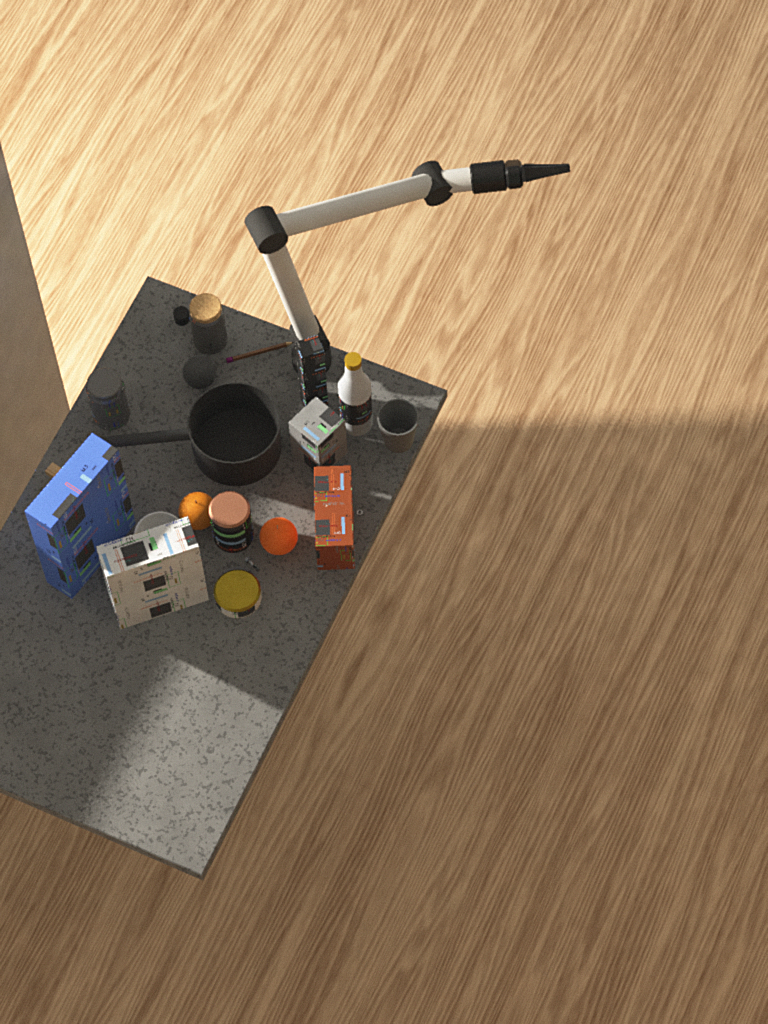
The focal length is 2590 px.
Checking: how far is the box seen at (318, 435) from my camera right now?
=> 4.67 m.
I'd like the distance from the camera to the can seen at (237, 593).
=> 4.63 m.
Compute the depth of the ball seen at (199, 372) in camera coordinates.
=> 4.81 m.
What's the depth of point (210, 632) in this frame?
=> 4.64 m.
